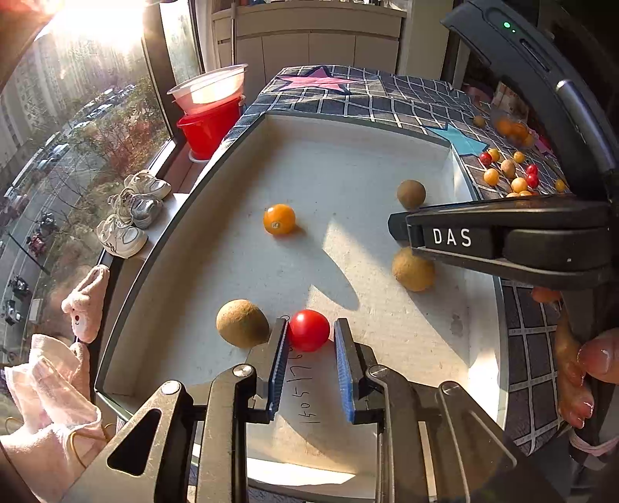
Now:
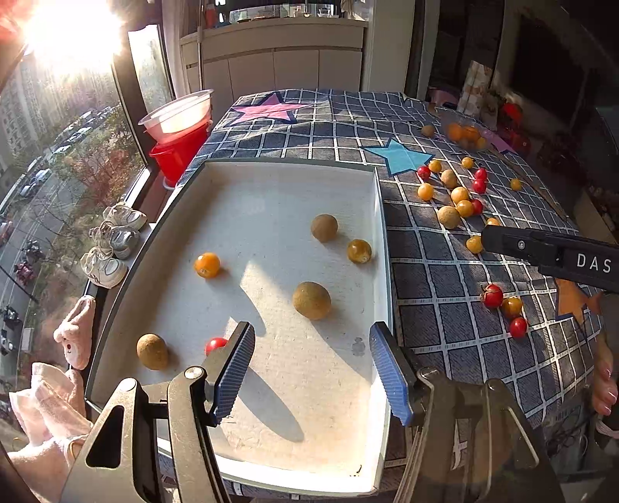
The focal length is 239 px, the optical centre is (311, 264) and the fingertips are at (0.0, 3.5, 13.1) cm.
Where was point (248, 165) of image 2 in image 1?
[316, 122]
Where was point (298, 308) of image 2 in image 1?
[402, 276]
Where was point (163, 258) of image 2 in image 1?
[211, 213]
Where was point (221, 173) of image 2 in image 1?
[282, 128]
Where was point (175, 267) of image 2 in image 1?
[229, 222]
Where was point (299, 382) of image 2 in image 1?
[400, 364]
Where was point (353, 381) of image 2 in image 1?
[453, 364]
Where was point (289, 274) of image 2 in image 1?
[379, 239]
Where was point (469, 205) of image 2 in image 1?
[530, 196]
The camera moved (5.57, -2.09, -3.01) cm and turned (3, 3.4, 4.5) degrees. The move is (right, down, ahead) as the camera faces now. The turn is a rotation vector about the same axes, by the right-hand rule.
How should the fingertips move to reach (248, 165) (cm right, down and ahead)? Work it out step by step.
Same point in image 1: (316, 122)
Lens distortion: too large to triangulate
Depth ≈ 26.3 cm
Right of the camera ≈ -7.6 cm
Down from the camera ≈ -11.8 cm
Offset = (right, down, depth) - fingertips = (-7.6, -11.8, 26.3) - (0.0, 3.5, 13.1) = (-7.6, -15.3, 13.2) cm
If I closed now, would that point be between the fingertips? no
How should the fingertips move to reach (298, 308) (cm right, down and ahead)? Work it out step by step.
Same point in image 1: (402, 276)
Lens distortion: small
Corrected for the turn = (402, 276) rotated by (-3, -3.4, -4.5) degrees = (388, 282)
Shift in x = 388 - 298 = 90 px
Pixels from centre = 388 - 311 = 77 px
Depth = (focal length · move right - pixels from centre · move ahead) / shift = (239 · 5.57 - 77 · (-3.01)) / 90 = (1331.23 - (-231.77)) / 90 = 1563 / 90 = 17.4 cm
Right of the camera = (x - centre x) · depth / focal length = (298 - 311) · 17.4 / 239 = -0.9 cm
Down from the camera = (y - centre y) · depth / focal length = (308 - 264) · 17.4 / 239 = 3.2 cm
Offset = (right, down, depth) - fingertips = (-0.9, 3.2, 17.4) - (0.0, 3.5, 13.1) = (-0.9, -0.3, 4.3) cm
If I closed now, would that point be between the fingertips? no
